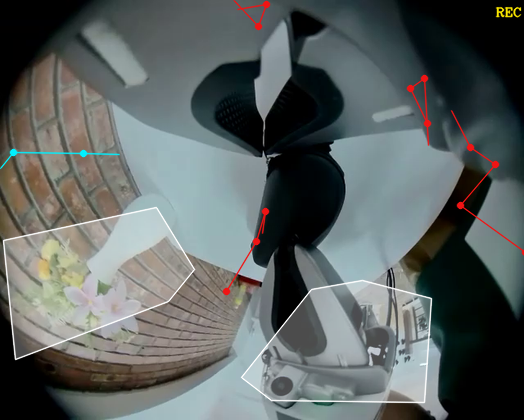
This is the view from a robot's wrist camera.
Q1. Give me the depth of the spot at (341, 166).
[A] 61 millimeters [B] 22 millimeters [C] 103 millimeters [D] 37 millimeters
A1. [C] 103 millimeters

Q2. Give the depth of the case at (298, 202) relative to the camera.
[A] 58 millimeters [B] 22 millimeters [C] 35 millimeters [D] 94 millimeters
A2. [D] 94 millimeters

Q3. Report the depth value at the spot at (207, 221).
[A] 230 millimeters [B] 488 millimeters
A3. [A] 230 millimeters

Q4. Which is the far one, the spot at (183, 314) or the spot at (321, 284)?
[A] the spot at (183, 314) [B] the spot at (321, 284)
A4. [A] the spot at (183, 314)

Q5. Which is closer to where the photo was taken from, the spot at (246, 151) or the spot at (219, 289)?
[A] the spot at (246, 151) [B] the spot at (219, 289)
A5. [A] the spot at (246, 151)

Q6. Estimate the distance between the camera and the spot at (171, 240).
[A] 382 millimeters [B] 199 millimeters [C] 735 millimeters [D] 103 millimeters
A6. [A] 382 millimeters

